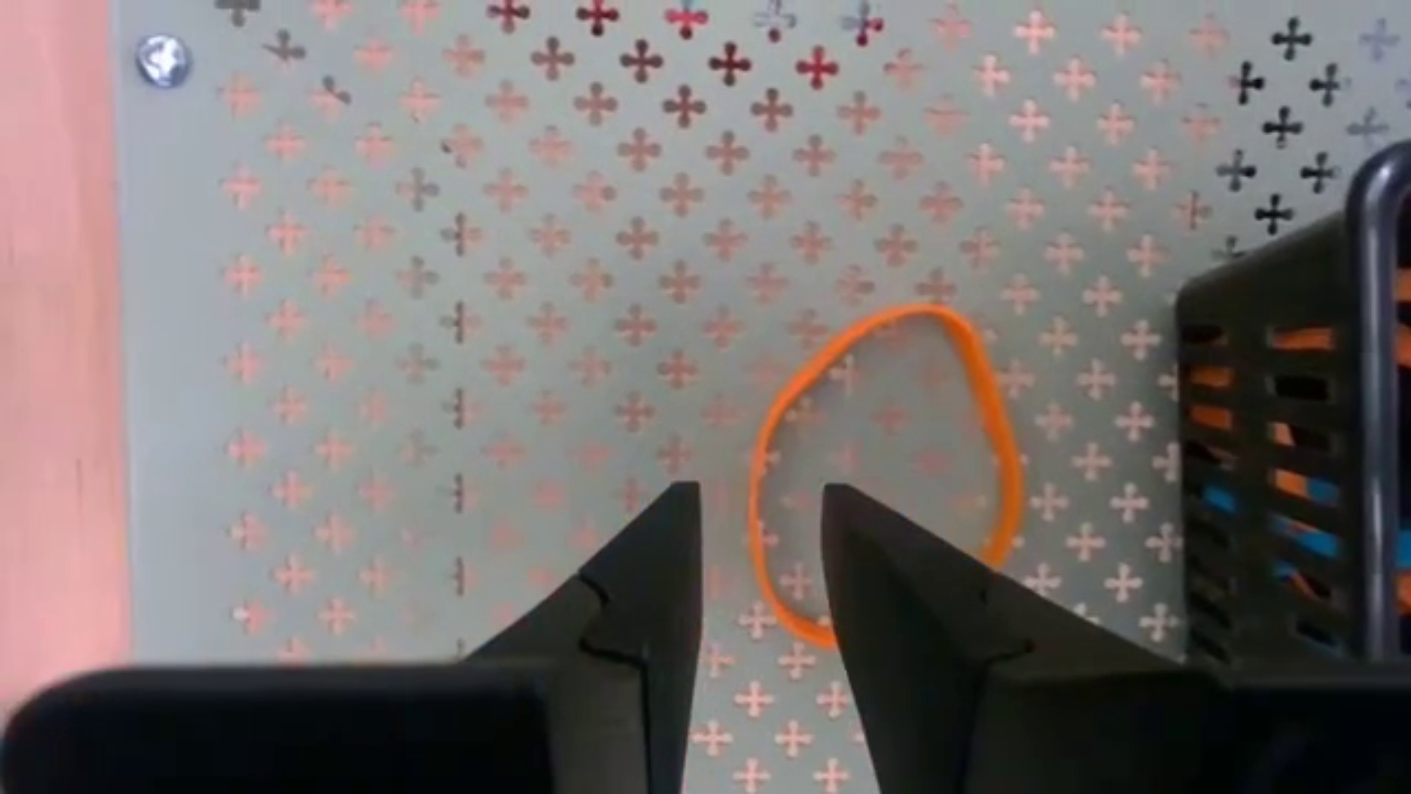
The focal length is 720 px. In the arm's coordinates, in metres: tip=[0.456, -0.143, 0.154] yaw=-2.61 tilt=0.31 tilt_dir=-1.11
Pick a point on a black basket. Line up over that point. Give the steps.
Black basket: pixel (1286, 318)
Spot straight below the gripper: (755, 485)
Error right in the image ≈ 0.073 m
Error up in the image ≈ 0.029 m
Image right, in the arm's axes = (cos(yaw), sin(yaw)) = (cos(-2.61), sin(-2.61)) = (-0.862, -0.507)
Image up, in the arm's axes = (-sin(yaw), cos(yaw)) = (0.507, -0.862)
Move = error right × image right + error up × image up = 0.073 × (-0.862, -0.507) + 0.029 × (0.507, -0.862) = (-0.048, -0.062) m
Goal = tip + move = (0.456, -0.143) + (-0.048, -0.062) = (0.408, -0.205) m
Length of the move = √((-0.048)² + (-0.062)²) = 0.078 m
Lined up to begin with (within 0.02 m)? 0.078 ≥ 0.02, so no
